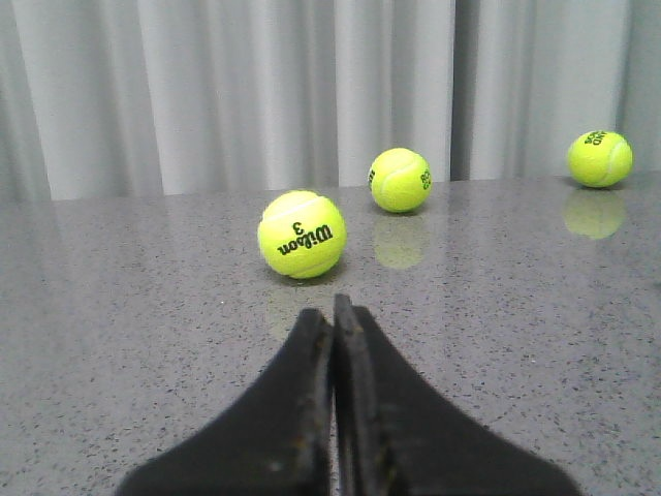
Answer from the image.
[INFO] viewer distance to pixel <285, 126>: 64 centimeters
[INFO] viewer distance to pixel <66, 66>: 61 centimeters
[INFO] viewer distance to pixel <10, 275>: 44 centimeters
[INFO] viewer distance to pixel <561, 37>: 64 centimeters
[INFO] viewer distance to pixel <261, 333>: 32 centimeters
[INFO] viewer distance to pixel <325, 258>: 38 centimeters
